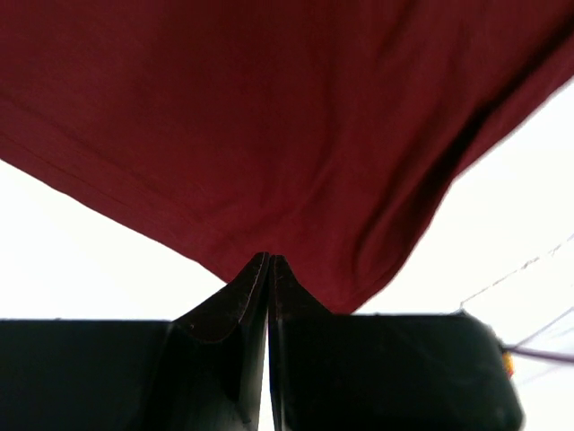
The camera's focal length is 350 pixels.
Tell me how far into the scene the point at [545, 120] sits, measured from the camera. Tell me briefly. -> The depth is 19.3 cm.
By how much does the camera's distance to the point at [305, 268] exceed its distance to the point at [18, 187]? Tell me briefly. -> 5.9 cm behind.
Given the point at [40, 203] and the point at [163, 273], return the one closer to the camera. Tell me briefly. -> The point at [40, 203] is closer.
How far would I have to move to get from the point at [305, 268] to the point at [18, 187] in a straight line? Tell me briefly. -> approx 17.4 cm
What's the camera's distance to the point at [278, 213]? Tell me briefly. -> 21.3 cm, roughly.
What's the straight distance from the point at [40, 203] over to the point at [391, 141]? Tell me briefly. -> ~19.5 cm
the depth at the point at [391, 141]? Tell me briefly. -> Roughly 18.9 cm from the viewpoint.
